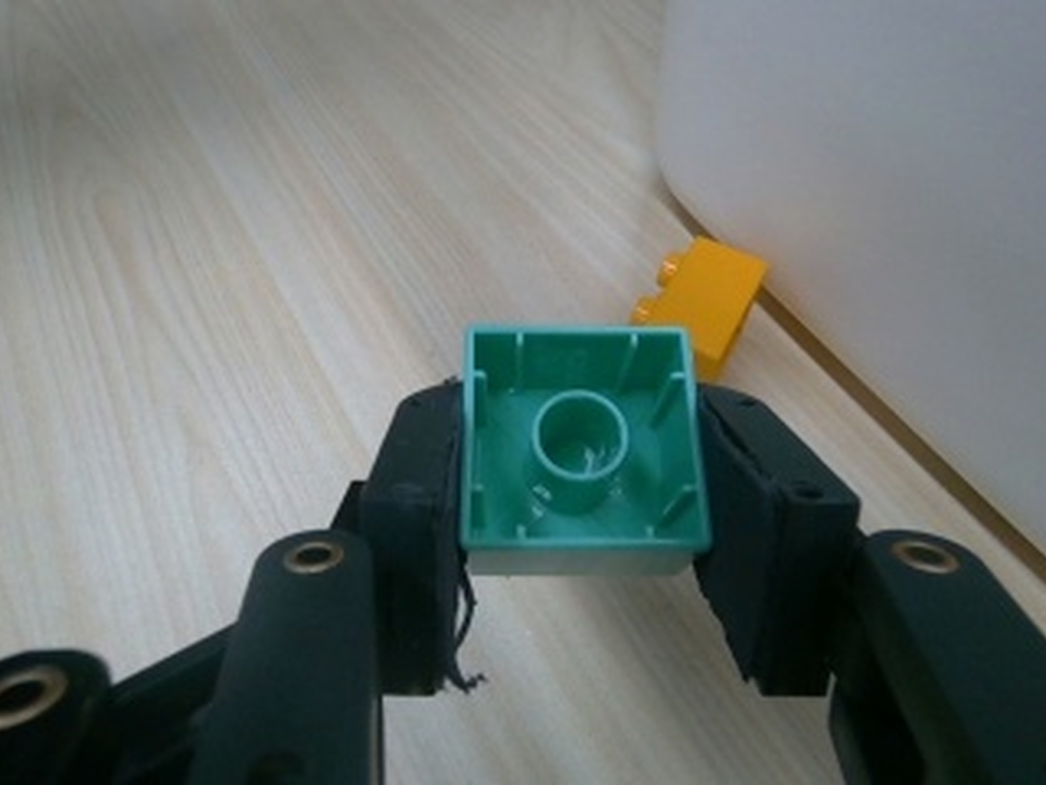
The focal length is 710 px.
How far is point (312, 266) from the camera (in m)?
0.217
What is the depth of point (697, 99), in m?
0.177
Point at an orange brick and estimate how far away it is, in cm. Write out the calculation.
Position in the image: (704, 299)
Endpoints: (658, 282), (743, 325)
Size in the image = sqrt((743 - 658)**2 + (325 - 282)**2) = 95 px
Actual size ~ 2.2 cm
Distance from the camera = focal length * actual size / size in the image = 710 * 2.2 / 95 = 16.4 cm
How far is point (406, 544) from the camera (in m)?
0.073
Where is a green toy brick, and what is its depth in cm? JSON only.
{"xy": [583, 453], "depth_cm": 10.8}
